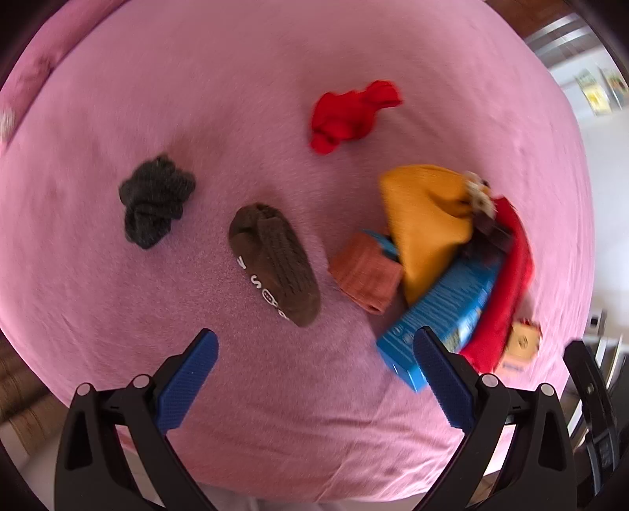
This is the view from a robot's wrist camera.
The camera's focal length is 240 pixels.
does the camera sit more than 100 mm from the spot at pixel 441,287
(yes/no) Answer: Yes
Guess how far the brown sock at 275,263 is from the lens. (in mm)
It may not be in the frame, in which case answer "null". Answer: 159 mm
